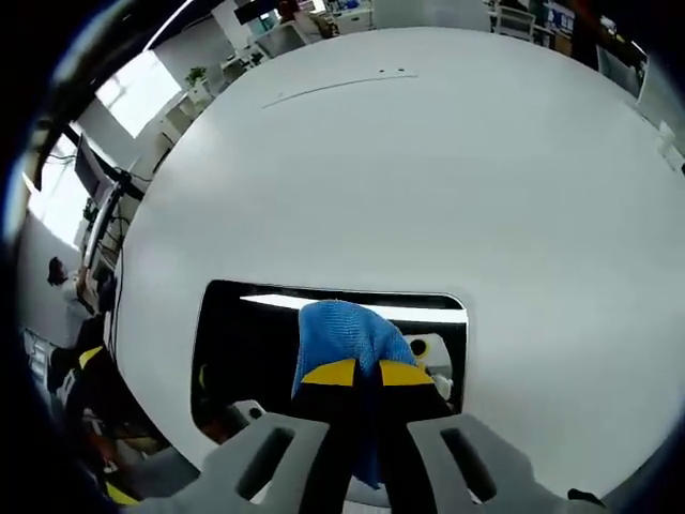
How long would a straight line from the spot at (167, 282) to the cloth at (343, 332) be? 26.3 cm
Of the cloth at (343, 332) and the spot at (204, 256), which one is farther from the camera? the spot at (204, 256)
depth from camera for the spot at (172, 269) 22.6 cm
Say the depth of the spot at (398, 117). 22.4 cm
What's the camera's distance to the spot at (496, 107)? 20.2 cm
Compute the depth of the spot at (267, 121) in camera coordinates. 30.2 cm
